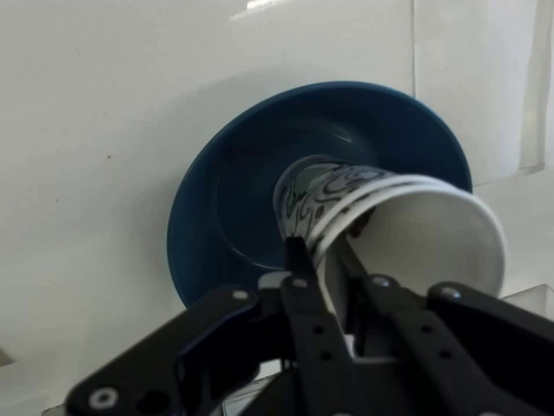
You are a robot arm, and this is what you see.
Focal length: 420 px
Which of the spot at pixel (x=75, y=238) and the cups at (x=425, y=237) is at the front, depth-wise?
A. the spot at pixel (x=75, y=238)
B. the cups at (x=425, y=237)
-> B
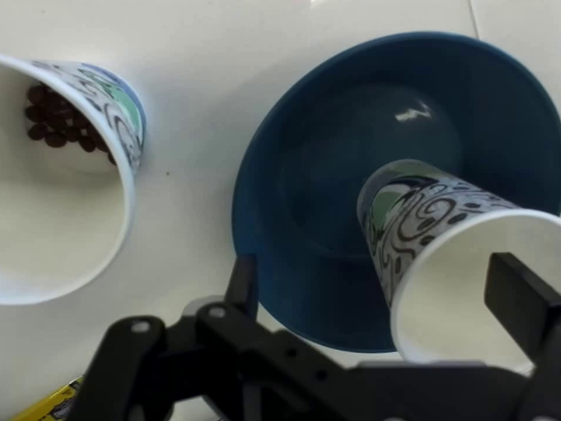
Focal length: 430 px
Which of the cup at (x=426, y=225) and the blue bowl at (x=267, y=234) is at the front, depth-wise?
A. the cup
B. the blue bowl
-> A
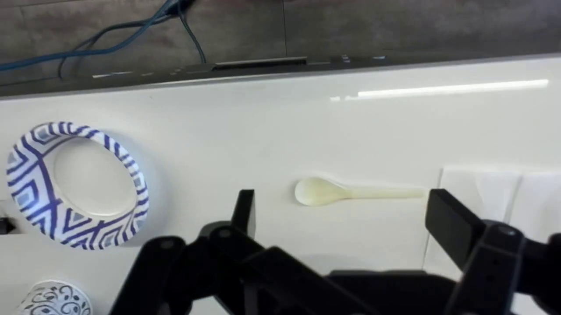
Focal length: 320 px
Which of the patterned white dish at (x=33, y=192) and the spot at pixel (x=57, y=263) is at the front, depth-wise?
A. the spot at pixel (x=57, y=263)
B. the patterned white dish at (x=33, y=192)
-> B
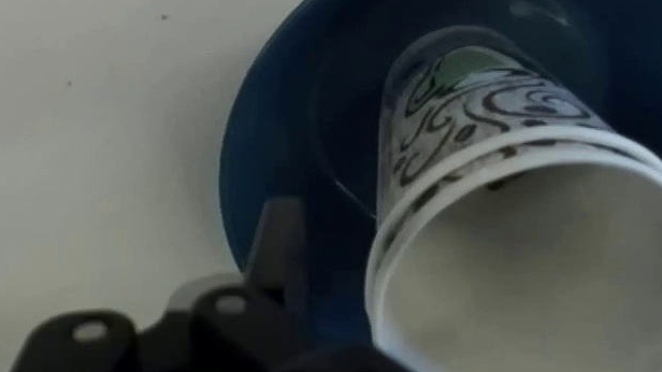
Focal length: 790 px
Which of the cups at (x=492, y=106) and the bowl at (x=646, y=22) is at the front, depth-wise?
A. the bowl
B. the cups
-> B
